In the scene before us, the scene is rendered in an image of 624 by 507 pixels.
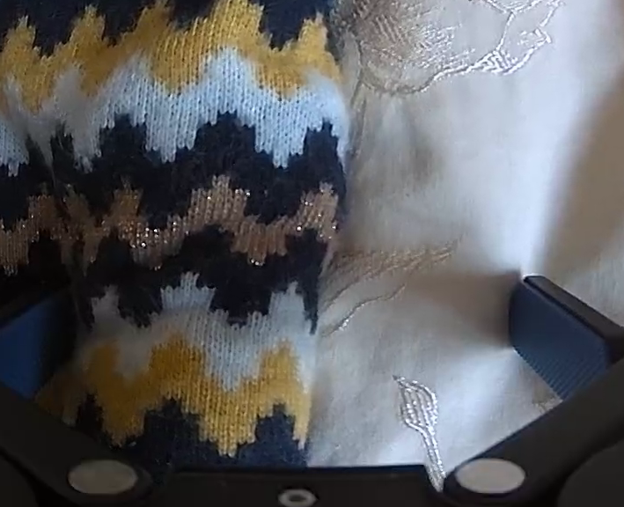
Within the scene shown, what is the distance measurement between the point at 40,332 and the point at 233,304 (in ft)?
0.12

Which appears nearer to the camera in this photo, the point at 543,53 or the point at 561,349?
the point at 561,349

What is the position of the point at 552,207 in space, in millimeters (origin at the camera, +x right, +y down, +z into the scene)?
(49, -8, 127)

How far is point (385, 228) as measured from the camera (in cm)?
12.5

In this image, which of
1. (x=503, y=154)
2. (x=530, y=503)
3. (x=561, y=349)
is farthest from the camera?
(x=503, y=154)

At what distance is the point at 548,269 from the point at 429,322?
2.7 cm

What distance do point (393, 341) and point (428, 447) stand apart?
0.88 inches

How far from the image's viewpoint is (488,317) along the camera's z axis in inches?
4.85

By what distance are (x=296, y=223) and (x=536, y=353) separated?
4.8cm

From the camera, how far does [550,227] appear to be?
12.6 cm

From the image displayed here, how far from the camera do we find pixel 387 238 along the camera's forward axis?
0.12 meters

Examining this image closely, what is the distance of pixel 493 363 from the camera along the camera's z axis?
0.405ft

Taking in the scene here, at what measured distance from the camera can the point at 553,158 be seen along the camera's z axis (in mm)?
127

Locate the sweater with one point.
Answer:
(80, 120)

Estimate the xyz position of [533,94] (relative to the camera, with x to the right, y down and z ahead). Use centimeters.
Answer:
(4.6, -3.1, 12.6)

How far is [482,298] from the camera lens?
123 mm

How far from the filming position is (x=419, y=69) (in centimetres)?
12.6

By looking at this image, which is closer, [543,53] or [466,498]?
[466,498]
